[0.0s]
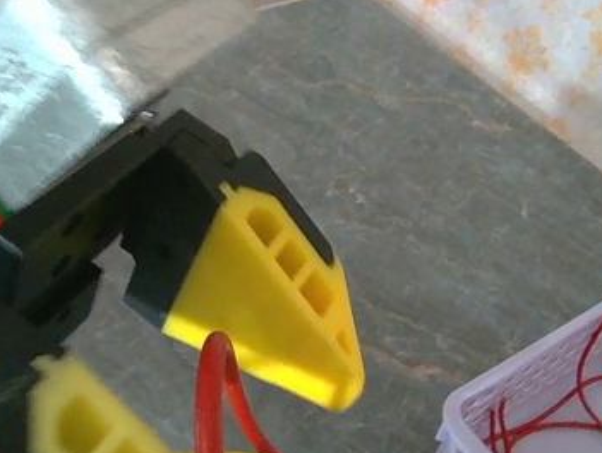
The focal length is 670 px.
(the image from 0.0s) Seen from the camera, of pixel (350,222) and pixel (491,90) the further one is pixel (491,90).
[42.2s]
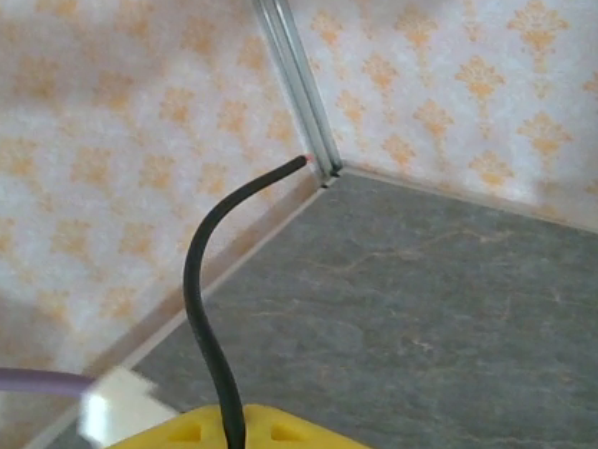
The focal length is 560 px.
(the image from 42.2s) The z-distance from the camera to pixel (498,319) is 59 cm.
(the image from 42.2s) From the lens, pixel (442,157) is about 76 cm away.
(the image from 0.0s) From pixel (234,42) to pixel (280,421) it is 44 cm.
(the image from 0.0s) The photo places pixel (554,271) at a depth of 54 cm.
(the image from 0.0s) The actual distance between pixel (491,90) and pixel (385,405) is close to 39 cm.
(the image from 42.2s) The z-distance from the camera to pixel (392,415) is 54 cm.
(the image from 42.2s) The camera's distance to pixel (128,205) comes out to 73 cm.
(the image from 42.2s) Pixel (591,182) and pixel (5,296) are 68 cm apart.
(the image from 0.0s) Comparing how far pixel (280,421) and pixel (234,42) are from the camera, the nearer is pixel (280,421).
